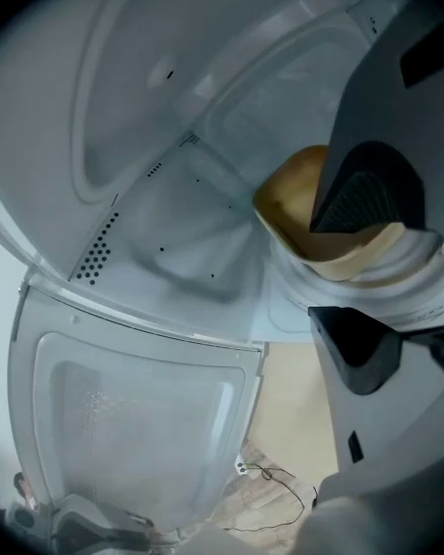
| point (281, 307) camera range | 0.16 m |
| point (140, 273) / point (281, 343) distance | 0.18 m |
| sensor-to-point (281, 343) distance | 0.18 m |
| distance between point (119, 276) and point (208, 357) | 0.11 m |
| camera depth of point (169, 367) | 0.12 m |
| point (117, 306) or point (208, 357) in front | point (117, 306) |
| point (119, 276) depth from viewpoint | 0.10 m |
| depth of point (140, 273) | 0.11 m |
